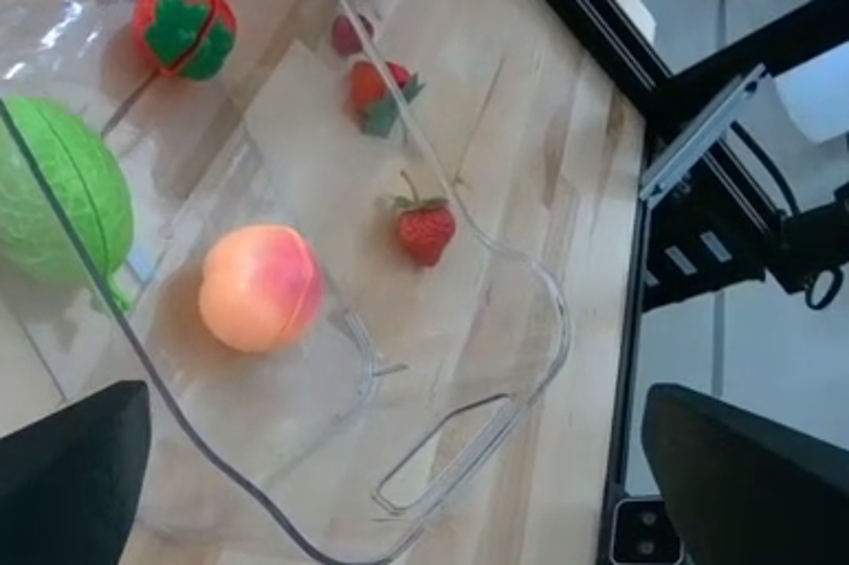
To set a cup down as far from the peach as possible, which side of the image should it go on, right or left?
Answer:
Right.
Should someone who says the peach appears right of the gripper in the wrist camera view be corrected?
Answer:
Yes.
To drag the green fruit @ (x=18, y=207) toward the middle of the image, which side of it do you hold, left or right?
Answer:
Right.
